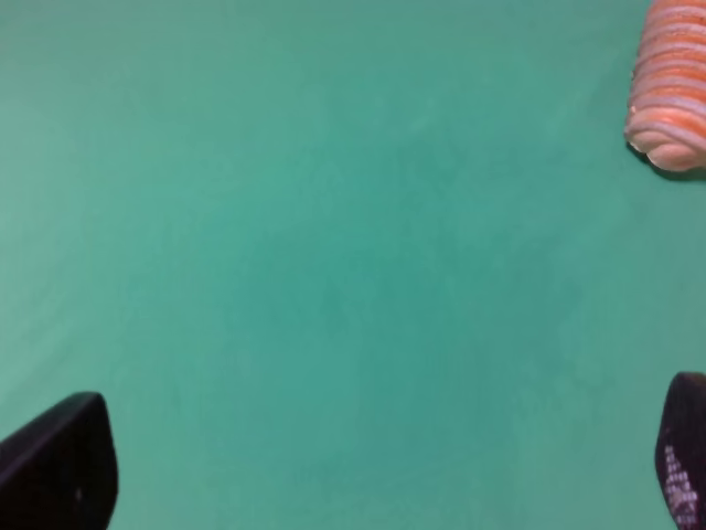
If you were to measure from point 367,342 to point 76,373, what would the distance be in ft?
0.53

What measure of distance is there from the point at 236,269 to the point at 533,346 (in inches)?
6.91

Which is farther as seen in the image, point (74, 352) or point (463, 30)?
point (463, 30)

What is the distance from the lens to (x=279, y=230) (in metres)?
0.41

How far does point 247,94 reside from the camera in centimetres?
47.2

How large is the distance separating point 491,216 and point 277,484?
0.20 m

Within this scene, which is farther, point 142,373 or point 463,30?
point 463,30

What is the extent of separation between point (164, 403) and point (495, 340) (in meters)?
0.18

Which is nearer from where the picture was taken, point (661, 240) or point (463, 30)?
point (661, 240)

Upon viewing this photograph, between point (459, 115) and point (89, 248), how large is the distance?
0.829 feet

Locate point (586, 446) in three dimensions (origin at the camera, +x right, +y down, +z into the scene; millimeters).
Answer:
(117, 93, 339)

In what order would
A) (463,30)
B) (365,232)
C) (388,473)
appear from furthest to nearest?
(463,30) > (365,232) > (388,473)

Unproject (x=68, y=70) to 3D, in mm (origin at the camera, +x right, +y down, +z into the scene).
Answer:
(-205, -138, 490)

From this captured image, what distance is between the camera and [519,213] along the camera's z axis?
412 millimetres

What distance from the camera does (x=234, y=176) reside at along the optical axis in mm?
435

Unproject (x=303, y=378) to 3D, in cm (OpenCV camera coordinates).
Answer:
(-2.6, 6.3, 36.3)

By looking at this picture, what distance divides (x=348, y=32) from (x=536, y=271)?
0.767ft

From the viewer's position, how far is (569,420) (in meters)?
0.35

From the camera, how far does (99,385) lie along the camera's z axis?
0.36 meters

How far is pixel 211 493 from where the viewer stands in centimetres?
33.4

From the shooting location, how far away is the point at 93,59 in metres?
0.49

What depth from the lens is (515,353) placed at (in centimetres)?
36.5

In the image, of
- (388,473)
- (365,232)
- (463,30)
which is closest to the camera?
(388,473)
